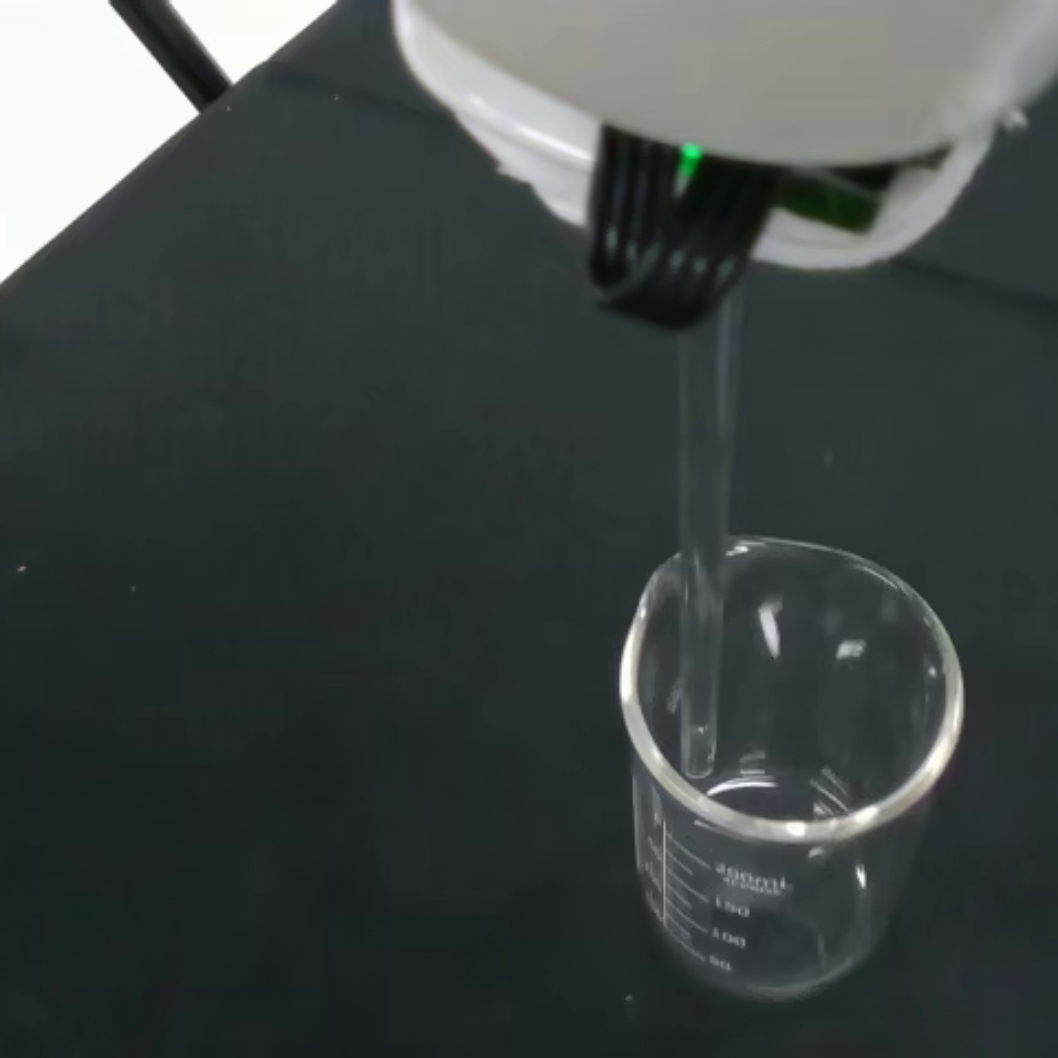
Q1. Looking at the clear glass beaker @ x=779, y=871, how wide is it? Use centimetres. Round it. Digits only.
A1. 6

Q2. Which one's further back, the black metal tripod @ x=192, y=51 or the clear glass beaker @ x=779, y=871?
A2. black metal tripod

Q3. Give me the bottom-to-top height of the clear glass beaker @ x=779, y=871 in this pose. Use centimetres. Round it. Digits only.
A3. 10

